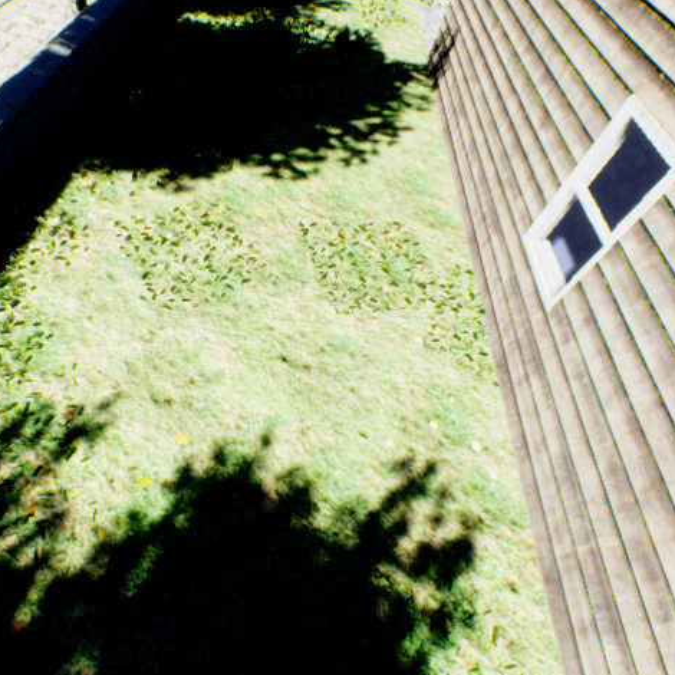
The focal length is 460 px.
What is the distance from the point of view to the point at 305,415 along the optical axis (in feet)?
14.2

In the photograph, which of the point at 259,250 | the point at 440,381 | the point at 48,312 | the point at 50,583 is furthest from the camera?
the point at 259,250

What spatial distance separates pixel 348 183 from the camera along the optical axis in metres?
6.73

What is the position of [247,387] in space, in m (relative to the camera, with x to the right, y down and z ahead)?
(-0.87, 0.47, 4.34)

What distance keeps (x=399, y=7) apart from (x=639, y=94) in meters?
10.7

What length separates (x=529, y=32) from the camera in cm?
585

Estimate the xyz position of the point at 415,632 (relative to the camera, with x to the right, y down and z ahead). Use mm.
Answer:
(548, 2156, 3551)

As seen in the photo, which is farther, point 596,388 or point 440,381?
point 440,381

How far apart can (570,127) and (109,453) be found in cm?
524

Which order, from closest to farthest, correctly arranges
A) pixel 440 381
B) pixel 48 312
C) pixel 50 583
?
pixel 50 583, pixel 48 312, pixel 440 381

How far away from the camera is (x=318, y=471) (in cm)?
405

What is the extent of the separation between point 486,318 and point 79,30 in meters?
6.70

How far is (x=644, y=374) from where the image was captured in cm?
343

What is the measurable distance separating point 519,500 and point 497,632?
3.75ft

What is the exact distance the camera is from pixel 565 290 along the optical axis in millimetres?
4348

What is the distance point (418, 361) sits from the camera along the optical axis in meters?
5.08

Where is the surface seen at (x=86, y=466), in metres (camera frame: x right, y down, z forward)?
(-1.98, 1.01, 3.47)

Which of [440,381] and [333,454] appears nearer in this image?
[333,454]

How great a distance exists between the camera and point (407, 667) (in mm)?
3410

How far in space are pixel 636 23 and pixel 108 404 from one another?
5561 millimetres

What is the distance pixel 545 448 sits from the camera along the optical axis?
4280 mm

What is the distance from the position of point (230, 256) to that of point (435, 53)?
735cm

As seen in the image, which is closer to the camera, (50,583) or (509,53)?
(50,583)
